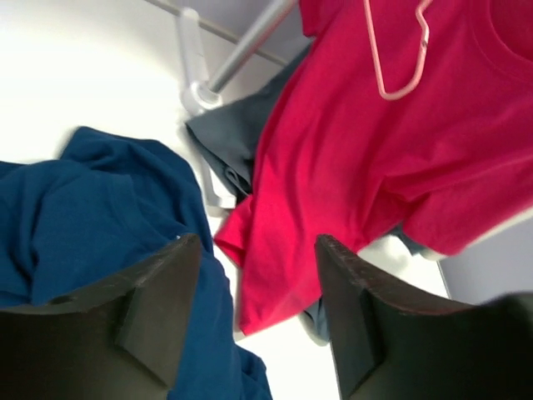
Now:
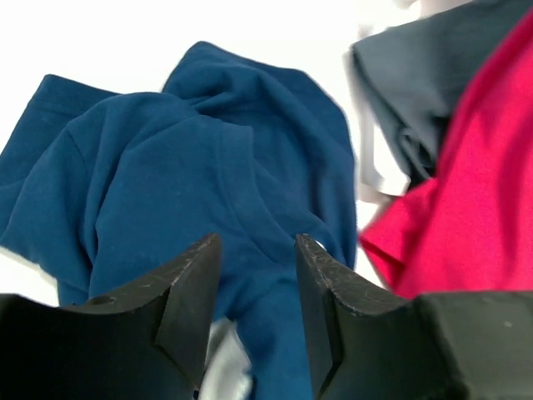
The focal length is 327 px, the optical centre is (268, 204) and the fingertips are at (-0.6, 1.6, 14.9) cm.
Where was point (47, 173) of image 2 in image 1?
out of view
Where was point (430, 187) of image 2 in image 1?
[250, 201]
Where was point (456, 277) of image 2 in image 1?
[275, 250]
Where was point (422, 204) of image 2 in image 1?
[248, 211]
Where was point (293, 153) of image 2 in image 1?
[159, 189]
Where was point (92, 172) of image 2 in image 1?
[21, 213]
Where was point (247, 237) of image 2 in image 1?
[138, 242]
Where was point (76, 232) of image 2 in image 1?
[11, 256]
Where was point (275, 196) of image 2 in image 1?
[152, 215]
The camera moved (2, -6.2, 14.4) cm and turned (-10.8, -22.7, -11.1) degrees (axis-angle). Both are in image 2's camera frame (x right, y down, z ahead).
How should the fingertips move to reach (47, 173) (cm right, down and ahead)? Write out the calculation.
Match in image 1: out of view, so can't triangulate
Depth ≈ 19.2 cm
Right of the camera ≈ -13.2 cm
Down from the camera ≈ -1.8 cm
Offset = (right, down, depth) − fingertips = (-13.2, -1.8, 19.2) − (-0.6, 1.6, 14.9) = (-12.6, -3.4, 4.3) cm
Between the fingers? no
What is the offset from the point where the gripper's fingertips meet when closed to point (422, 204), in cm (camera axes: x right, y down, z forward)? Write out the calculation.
Match in image 1: (248, 211)
Lens distortion: small
Corrected for the turn = (248, 211) rotated by (10.8, 22.7, 11.1) degrees = (387, 156)
Disparity in y = 156 − 204 = -48 px
Pixels from centre = 156 − 204 = -48 px
Depth = (focal length × move down − pixels from centre × move ahead) / disparity = (327 × (-6.2) − (-48) × 14.4) / (-48) = (-2027.4 − (-691.2)) / (-48) = -1336.2 / (-48) = 27.8 cm
Right of the camera = (x − centre x) × depth / focal length = (422 − 268) × 27.8 / 327 = 13.1 cm
Down from the camera = (y − centre y) × depth / focal length = (204 − 204) × 27.8 / 327 = 0.0 cm
Offset = (right, down, depth) − fingertips = (13.1, 0.0, 27.8) − (-0.6, 1.6, 14.9) = (13.7, -1.6, 12.9) cm
Between the fingers? no
